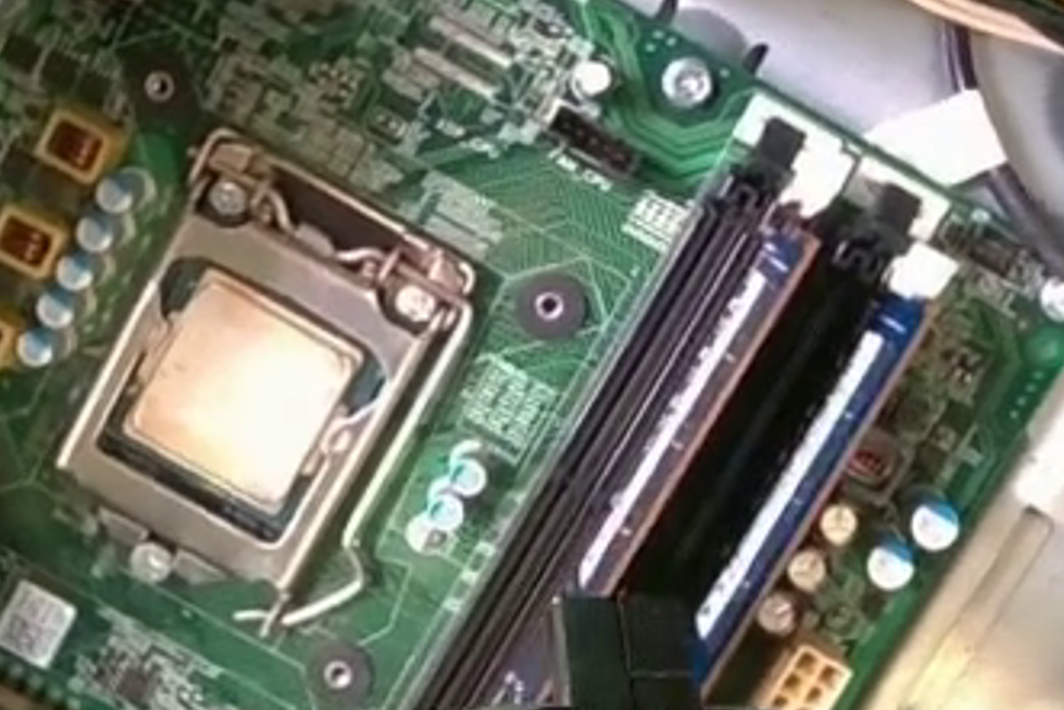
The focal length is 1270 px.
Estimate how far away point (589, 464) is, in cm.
21.1
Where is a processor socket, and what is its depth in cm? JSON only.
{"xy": [252, 390], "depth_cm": 21.3}
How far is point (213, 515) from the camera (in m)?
0.216
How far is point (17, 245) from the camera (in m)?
0.211
